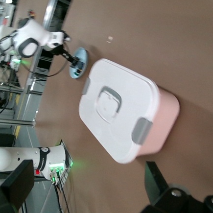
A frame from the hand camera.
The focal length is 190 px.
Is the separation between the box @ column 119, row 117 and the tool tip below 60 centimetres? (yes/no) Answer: yes
